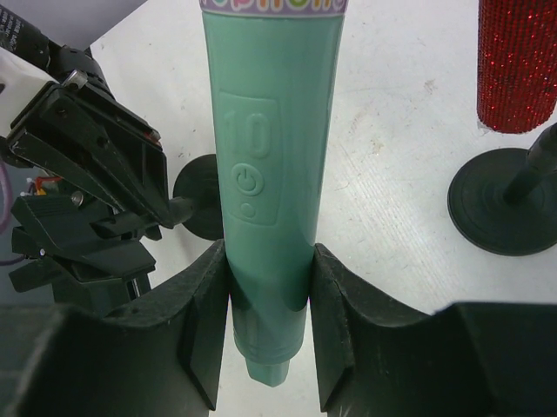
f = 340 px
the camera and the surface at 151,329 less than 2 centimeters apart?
No.
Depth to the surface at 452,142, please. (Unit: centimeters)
Approx. 37.7 centimeters.
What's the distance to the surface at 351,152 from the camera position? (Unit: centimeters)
Approx. 41.7 centimeters.
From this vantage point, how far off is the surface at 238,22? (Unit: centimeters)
Approx. 7.4 centimeters.
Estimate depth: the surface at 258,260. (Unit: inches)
Approx. 4.4 inches.
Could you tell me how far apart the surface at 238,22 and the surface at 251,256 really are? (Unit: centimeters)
Approx. 6.8 centimeters.
